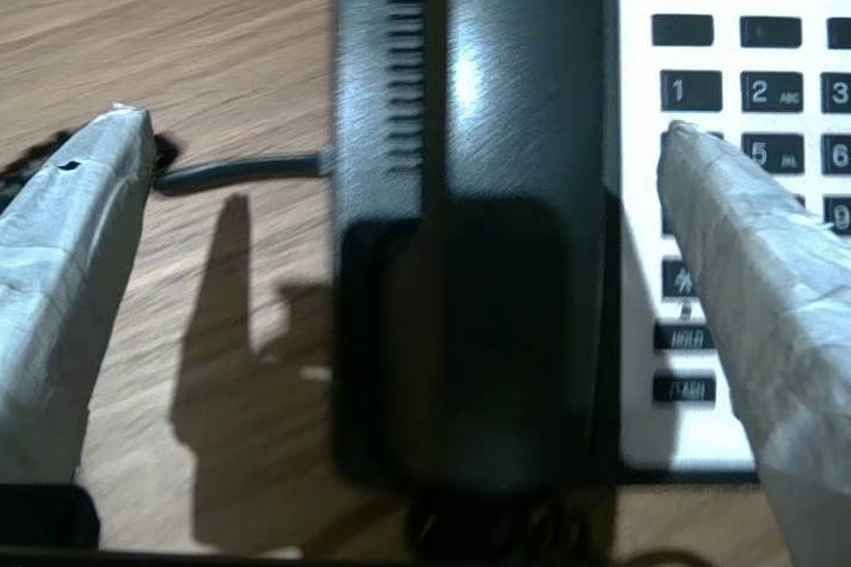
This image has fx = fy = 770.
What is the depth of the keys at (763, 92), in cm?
18.9
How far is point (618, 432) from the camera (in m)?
0.178
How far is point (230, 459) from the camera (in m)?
0.208
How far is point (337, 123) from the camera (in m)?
0.173
